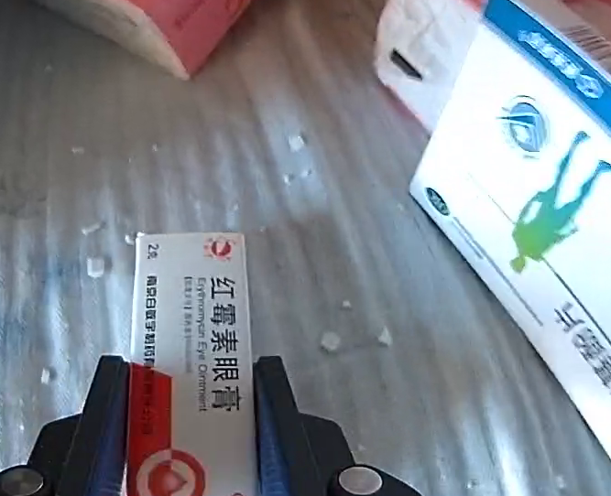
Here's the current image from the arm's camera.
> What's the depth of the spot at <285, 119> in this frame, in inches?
7.7 inches
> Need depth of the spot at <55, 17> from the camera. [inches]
8.5 inches
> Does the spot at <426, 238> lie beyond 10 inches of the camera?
no
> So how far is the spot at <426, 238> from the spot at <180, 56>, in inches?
4.2 inches
